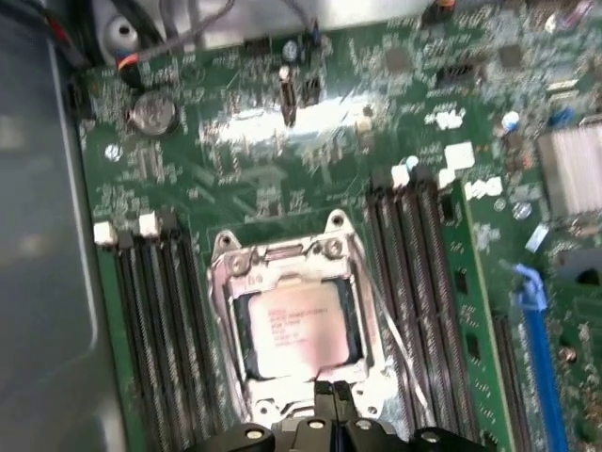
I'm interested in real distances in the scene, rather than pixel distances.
Find the distance between pixel (557, 333) and pixel (224, 70). Tell me briefly.
That's roughly 0.199 m.

I want to know how far pixel (299, 37) is from the camera. Tell me briefly.
The depth is 0.184 m.

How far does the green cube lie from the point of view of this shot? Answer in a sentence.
I'd need a view that shows the green cube, and this one doesn't.

How far does the cpu lie from the point of view of this shot? Tell me briefly.
Around 0.173 m.

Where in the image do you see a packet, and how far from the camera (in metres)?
I don't see any packet in this image.

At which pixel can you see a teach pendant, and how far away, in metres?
I can't see the teach pendant here.

Where in the image do you see a green board, and how far from the camera (in metres)?
(282, 160), 0.183 m

